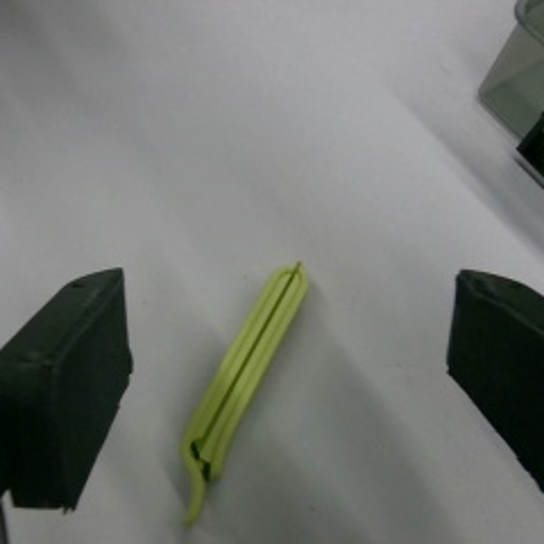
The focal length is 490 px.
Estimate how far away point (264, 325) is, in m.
0.123
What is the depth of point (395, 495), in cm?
12.0
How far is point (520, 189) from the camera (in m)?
0.151
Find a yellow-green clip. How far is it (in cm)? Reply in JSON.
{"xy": [241, 372], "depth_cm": 12.0}
